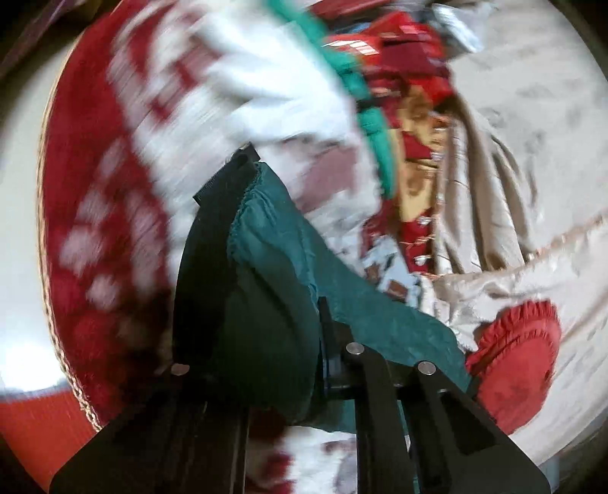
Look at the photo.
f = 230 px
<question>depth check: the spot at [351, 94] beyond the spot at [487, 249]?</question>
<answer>No.</answer>
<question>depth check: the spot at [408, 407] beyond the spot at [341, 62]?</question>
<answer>No.</answer>
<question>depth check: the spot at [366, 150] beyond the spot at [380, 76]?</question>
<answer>No.</answer>
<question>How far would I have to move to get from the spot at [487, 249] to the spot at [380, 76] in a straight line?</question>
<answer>The actual distance between the spot at [487, 249] and the spot at [380, 76] is close to 439 millimetres.</answer>
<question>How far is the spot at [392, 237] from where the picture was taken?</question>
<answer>The distance between the lens and the spot at [392, 237] is 378 millimetres.</answer>
